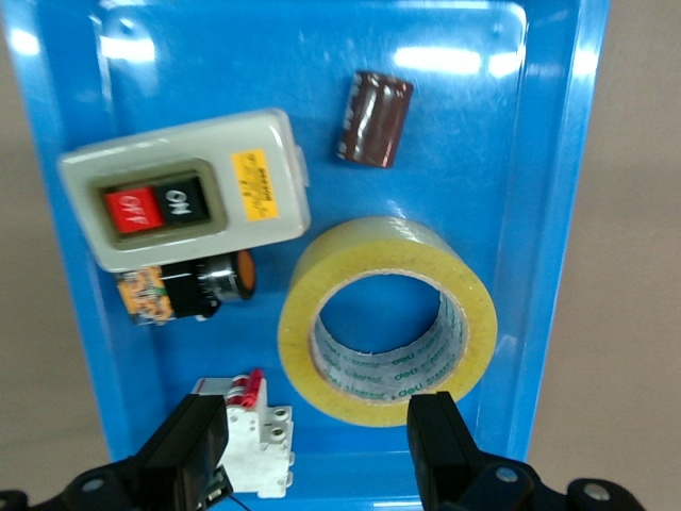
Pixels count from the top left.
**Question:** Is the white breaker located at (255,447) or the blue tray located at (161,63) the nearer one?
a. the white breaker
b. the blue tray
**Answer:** b

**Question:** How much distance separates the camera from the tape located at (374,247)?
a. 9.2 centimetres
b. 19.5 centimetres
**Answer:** b

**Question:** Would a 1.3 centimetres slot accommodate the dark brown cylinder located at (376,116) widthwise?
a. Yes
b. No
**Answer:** b

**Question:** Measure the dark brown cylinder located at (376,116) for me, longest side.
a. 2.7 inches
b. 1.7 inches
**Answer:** b

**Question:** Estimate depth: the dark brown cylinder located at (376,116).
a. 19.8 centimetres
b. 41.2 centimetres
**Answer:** a

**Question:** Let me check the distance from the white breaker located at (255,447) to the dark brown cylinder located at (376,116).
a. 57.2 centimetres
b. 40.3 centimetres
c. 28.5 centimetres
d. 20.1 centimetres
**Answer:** d

